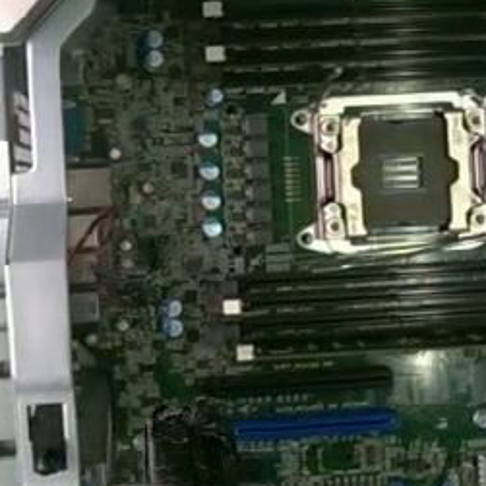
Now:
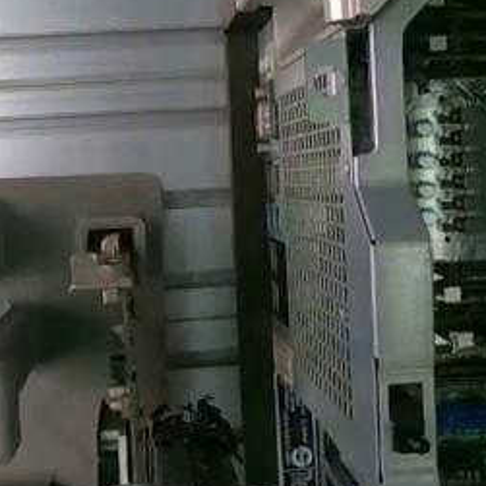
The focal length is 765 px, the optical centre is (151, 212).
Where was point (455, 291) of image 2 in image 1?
[235, 303]
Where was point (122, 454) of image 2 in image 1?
out of view
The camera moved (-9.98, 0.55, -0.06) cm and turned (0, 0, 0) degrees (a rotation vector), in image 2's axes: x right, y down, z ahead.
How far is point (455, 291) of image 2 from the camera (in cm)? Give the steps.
Match in image 1: (235, 303)
Lens distortion: small
With the camera's turn undone = (235, 303) rotated by (0, 0, 0) degrees = (235, 303)
Shift in x = 235 − 455 = -220 px
Pixels from centre = 235 − 151 = 84 px
Depth = (focal length × move right − pixels from centre × move ahead) / shift = (765 × (-9.98) − 84 × (-0.06)) / (-220) = (-7634.7 − (-5.04)) / (-220) = -7629.66 / (-220) = 34.7 cm
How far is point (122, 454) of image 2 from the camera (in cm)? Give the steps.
Match in image 1: out of view, so can't triangulate
Estimated depth ≈ 29.8 cm
